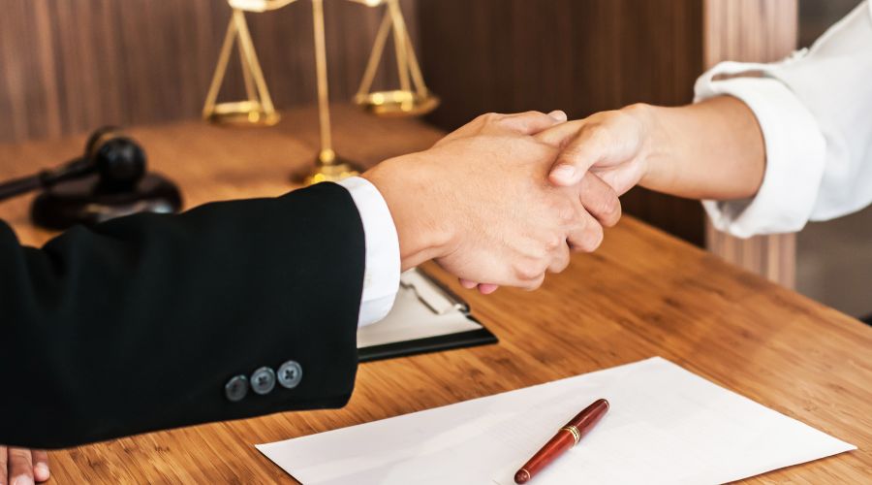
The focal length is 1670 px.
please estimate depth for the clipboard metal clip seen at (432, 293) Around 1613 mm.
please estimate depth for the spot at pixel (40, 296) Around 1193 mm.
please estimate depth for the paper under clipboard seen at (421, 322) Around 1559 mm.
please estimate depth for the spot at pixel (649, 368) Around 1457 mm.
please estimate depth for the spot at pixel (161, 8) Around 2276 mm.
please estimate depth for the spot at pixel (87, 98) Around 2274 mm.
